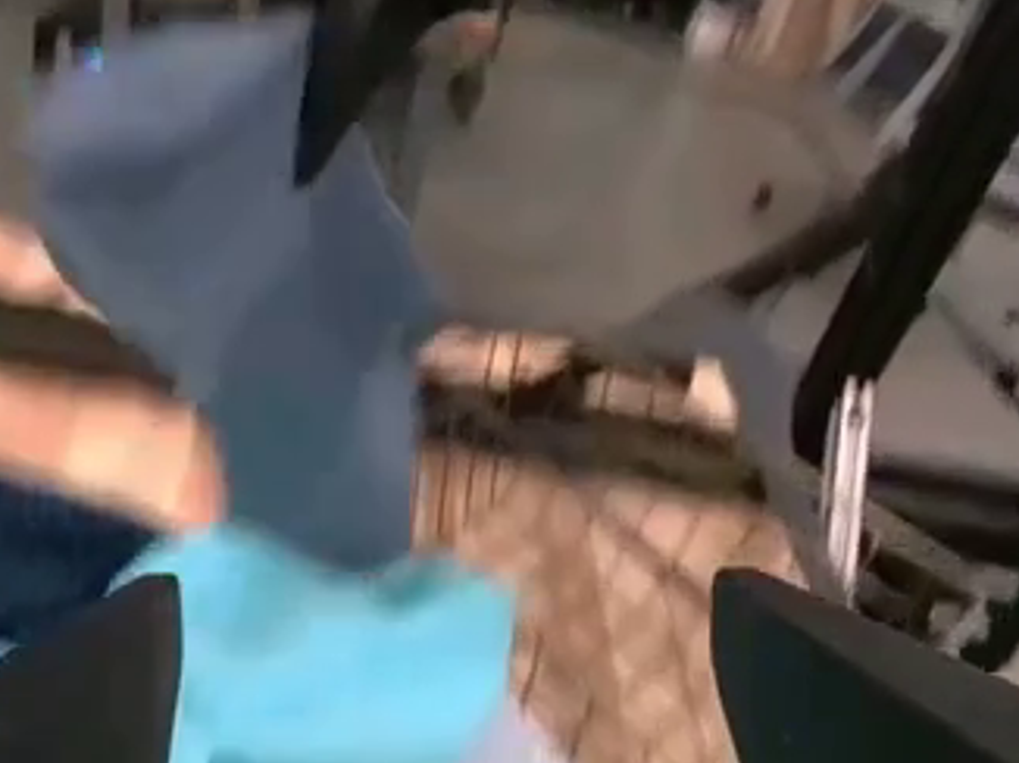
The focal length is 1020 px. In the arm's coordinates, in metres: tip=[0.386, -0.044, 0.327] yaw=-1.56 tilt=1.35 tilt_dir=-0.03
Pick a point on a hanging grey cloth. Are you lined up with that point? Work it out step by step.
Hanging grey cloth: pixel (267, 311)
Going straight down, the gripper lands: below the picture
Offset right in the picture ≈ -0.028 m
Offset up in the picture ≈ 0.146 m
Picture right, in the arm's axes = (cos(yaw), sin(yaw)) = (cos(-1.56), sin(-1.56)) = (0.011, -1.000)
Picture up, in the arm's axes = (-sin(yaw), cos(yaw)) = (1.000, 0.011)
Move = offset right × picture right + offset up × picture up = -0.028 × (0.011, -1.000) + 0.146 × (1.000, 0.011) = (0.146, 0.030) m
New position = tip + move = (0.386, -0.044) + (0.146, 0.030) = (0.532, -0.014) m
Length of the move = √(0.146² + 0.030²) = 0.149 m
Lined up (within 0.02 m)? 0.149 ≥ 0.02, so no
